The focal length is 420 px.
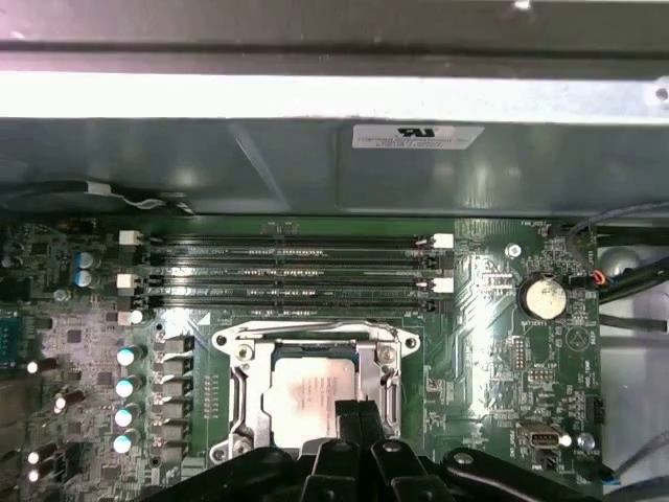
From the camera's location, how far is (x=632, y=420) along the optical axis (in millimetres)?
218

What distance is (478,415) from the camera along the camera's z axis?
0.671 feet

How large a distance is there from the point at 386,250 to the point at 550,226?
85 millimetres

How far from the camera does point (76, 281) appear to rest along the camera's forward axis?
0.20 metres

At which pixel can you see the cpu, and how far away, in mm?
(314, 392), 197 mm

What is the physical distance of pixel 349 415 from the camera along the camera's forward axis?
14.3 cm

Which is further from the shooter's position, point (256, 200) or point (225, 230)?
point (225, 230)

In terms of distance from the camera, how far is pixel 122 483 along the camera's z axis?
0.20m

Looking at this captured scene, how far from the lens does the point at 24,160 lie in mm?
131

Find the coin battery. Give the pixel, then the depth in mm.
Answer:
(544, 297), 202 mm

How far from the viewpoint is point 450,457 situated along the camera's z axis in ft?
0.36

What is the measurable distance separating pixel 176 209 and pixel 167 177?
60 millimetres

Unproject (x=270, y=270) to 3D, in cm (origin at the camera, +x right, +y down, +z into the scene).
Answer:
(-3.1, 0.7, 20.8)

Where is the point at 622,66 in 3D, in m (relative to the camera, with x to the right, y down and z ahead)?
(0.043, -0.028, 0.061)

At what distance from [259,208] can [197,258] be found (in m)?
0.04

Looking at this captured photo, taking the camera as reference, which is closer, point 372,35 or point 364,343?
point 372,35

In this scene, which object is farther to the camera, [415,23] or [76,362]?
[76,362]

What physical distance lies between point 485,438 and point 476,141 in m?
0.16

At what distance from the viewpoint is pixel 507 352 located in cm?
20.7
